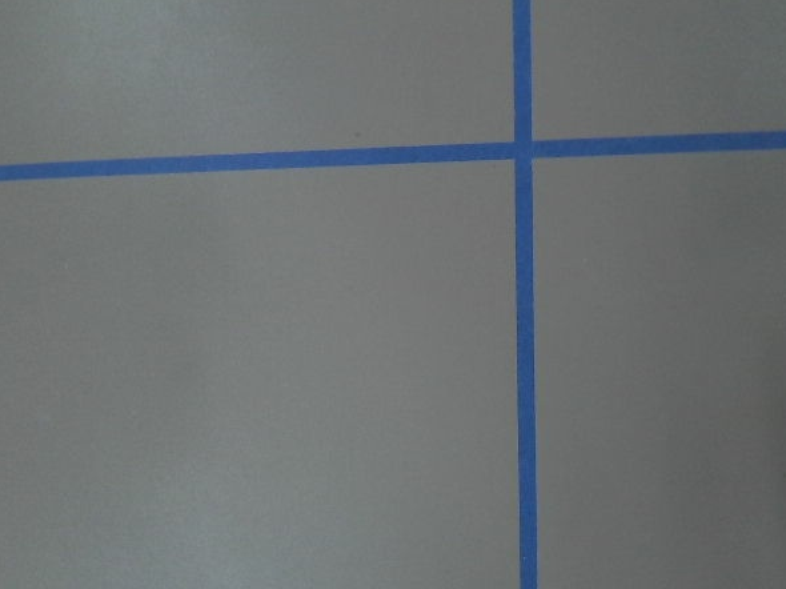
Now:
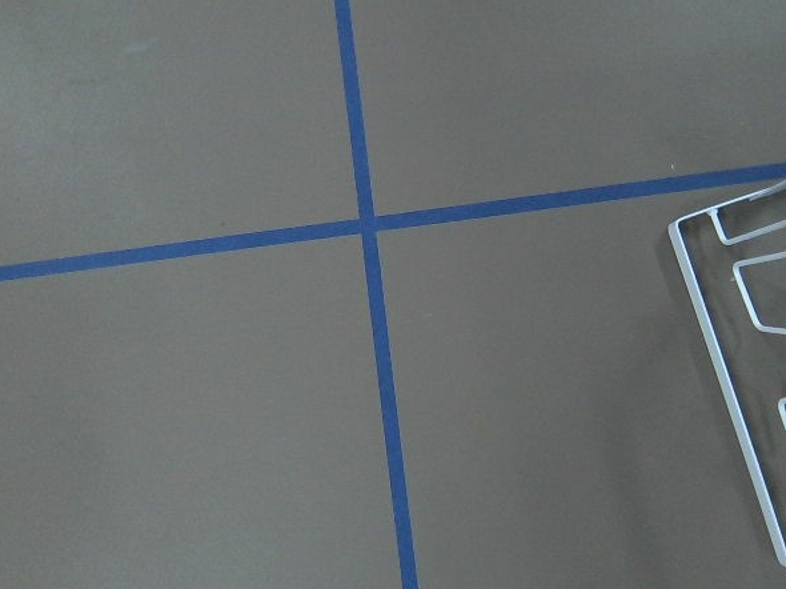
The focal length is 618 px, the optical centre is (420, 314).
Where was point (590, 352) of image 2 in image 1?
[774, 327]
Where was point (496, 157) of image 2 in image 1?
[688, 82]
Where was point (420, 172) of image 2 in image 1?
[593, 92]
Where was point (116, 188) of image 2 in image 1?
[236, 81]
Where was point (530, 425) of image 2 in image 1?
[689, 404]
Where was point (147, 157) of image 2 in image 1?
[274, 48]
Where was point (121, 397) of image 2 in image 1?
[225, 319]
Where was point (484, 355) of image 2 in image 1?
[644, 316]
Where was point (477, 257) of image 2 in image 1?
[650, 201]
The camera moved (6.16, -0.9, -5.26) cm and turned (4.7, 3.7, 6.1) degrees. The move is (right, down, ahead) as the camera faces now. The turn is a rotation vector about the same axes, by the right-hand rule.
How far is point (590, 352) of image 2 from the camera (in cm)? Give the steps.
Same point in image 1: (774, 327)
Lens distortion: small
Corrected for the turn = (774, 327) rotated by (-4.7, -3.7, -6.1) degrees = (726, 342)
Shift in x = 726 − 590 = 136 px
Pixels from centre = 726 − 420 = 306 px
Depth = (focal length × move right − pixels from centre × move ahead) / shift = (618 × 6.16 − 306 × (-5.26)) / 136 = (3806.88 − (-1609.56)) / 136 = 5416.44 / 136 = 39.8 cm
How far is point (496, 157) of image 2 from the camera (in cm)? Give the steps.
Same point in image 1: (688, 82)
Lens distortion: small
Corrected for the turn = (688, 82) rotated by (-4.7, -3.7, -6.1) degrees = (613, 119)
Shift in x = 613 − 496 = 117 px
Pixels from centre = 613 − 420 = 193 px
Depth = (focal length × move right − pixels from centre × move ahead) / shift = (618 × 6.16 − 193 × (-5.26)) / 117 = (3806.88 − (-1015.18)) / 117 = 4822.06 / 117 = 41.2 cm
